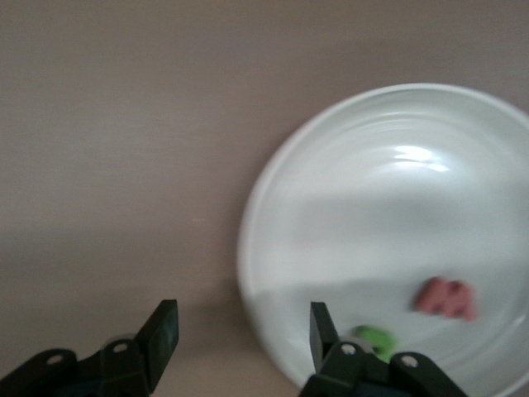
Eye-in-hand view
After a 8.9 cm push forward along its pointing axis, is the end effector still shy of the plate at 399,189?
No

